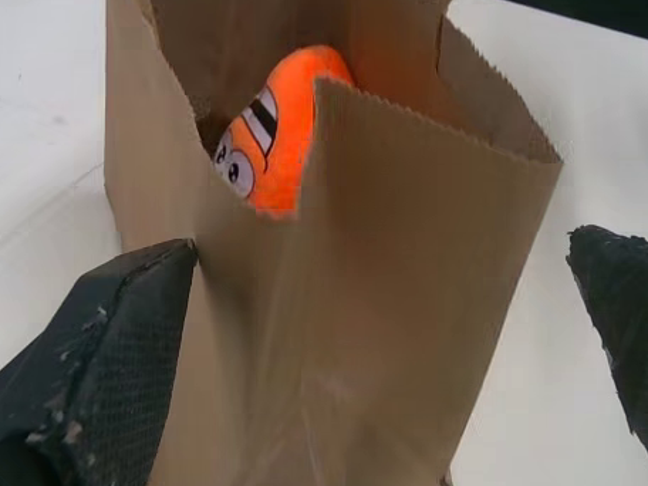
distance the spot at pixel <482, 277> and the spot at pixel <247, 468>
In centimeters, please. -> 6.0
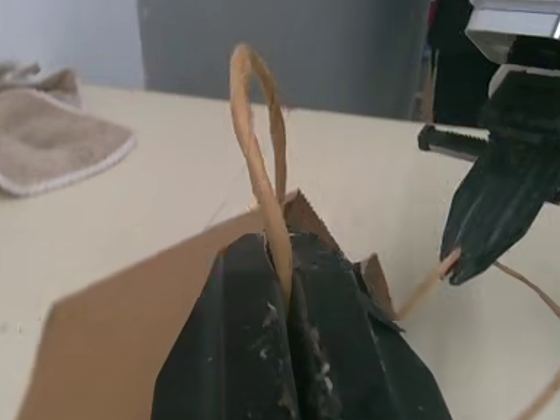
distance the spot at pixel <400, 337> and the spot at pixel <436, 78>
In centimeters, please. -> 105.3
